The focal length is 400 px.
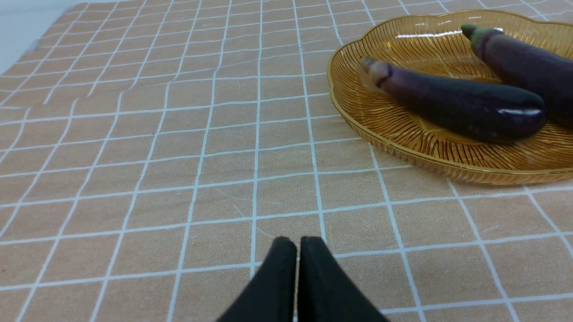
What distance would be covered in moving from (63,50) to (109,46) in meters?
0.06

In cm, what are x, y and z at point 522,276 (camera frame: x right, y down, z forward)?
(13.4, 6.3, 23.4)

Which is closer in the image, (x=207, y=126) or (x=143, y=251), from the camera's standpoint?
(x=143, y=251)

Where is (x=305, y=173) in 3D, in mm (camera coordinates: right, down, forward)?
(14, 6, 317)

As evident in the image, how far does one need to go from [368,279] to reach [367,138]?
10.9 centimetres

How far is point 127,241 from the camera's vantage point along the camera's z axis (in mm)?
286

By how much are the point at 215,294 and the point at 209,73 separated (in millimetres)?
282

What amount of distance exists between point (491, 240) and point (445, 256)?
0.03m

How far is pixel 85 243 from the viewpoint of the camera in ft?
0.95

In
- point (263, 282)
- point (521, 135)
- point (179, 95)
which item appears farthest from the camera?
point (179, 95)

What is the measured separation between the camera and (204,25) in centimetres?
56.4

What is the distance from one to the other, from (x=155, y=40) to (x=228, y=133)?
0.844 feet

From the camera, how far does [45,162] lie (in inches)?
14.36

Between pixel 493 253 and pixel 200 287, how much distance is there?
18.0 cm

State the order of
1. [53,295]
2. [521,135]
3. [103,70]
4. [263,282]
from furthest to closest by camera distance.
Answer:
[103,70] → [521,135] → [53,295] → [263,282]

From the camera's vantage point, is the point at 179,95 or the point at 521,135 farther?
the point at 179,95

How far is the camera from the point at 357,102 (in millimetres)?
370

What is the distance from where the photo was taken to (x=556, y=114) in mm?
314

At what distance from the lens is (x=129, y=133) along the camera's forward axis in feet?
1.26

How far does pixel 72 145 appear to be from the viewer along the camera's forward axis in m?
0.38

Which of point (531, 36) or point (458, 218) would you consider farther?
point (531, 36)

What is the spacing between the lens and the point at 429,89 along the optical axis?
1.072 feet

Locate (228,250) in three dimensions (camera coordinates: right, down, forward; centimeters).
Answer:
(-4.0, 5.6, 27.0)
